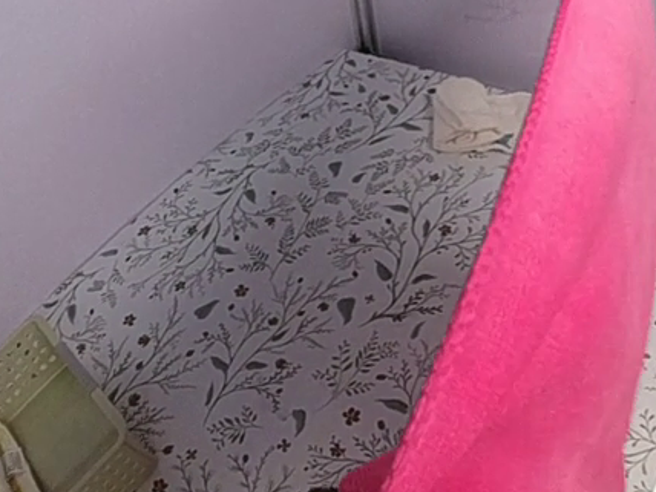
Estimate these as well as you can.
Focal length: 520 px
Input: how far away is the spot at (32,224) from the camera in this shot
Report lengths in m. Digits only.
Output: 0.58
Input: How far would I have to move to get from the spot at (112,88) to the spot at (65,206) in a straight line in m? Digits only.
Output: 0.16
Input: What's the camera depth reading for the spot at (141,108) in m? Digits only.
Output: 0.65
Input: 0.94 m: is the spot at (65,206) farther than that from the camera?
Output: no
Input: How far off is the spot at (261,457) from whoever took this picture in m? Digits only.
Output: 0.45
Input: Which would the camera see as farther away: the spot at (112,88) or the spot at (327,439)?
Output: spot at (112,88)
Input: Please tell me the depth of the spot at (285,173) as seen from the camera. Report lengths in m. Digits only.
Output: 0.71
